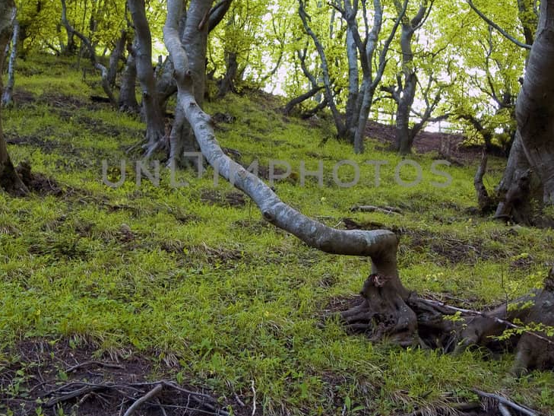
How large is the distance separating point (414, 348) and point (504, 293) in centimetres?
186

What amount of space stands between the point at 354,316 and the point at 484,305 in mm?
1365

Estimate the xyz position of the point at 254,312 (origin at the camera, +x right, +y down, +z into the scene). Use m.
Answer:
(-0.18, 0.80, 4.77)

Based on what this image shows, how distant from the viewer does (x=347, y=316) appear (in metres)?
4.84

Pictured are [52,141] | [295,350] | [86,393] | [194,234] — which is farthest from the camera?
[52,141]

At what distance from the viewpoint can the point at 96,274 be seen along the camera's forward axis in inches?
205

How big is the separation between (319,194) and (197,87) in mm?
3148

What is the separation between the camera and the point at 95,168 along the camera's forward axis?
1005cm

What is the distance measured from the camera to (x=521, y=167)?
33.7 ft

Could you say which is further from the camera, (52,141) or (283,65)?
(283,65)

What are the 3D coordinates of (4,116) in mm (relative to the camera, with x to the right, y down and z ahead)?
(-5721, -1934, 12601)

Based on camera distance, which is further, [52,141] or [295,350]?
[52,141]

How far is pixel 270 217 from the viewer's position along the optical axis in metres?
4.29

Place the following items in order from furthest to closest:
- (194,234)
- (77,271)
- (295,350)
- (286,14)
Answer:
1. (286,14)
2. (194,234)
3. (77,271)
4. (295,350)

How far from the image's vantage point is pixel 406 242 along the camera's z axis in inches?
314

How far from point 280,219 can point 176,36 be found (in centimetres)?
265

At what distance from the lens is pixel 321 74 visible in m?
22.2

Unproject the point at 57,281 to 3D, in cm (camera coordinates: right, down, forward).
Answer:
(-176, 58, 488)

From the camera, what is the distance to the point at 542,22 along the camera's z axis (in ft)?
13.1

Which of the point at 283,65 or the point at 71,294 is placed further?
the point at 283,65

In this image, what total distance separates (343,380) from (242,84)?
71.4 ft

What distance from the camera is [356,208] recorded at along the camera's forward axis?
32.3ft

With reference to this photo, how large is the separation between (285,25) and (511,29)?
403 inches
